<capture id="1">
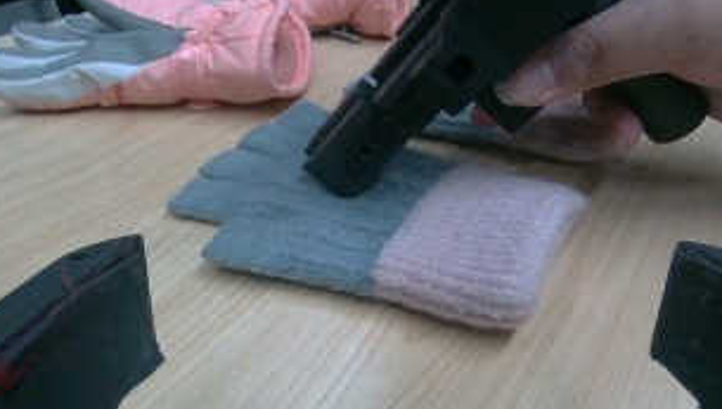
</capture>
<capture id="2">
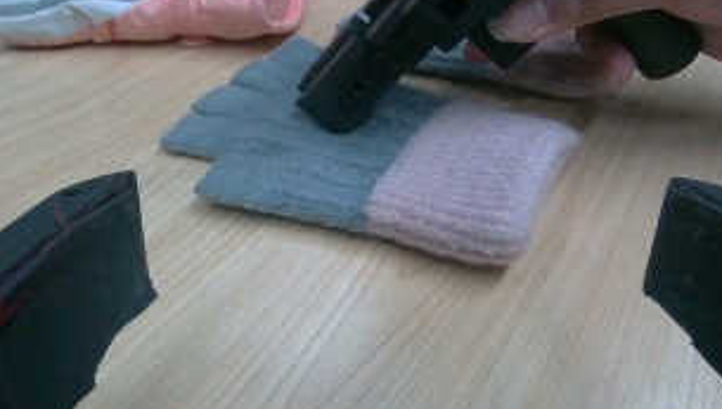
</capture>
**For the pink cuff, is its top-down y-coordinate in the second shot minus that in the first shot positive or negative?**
negative

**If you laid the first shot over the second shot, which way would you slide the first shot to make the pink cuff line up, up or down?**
up

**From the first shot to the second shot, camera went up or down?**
down

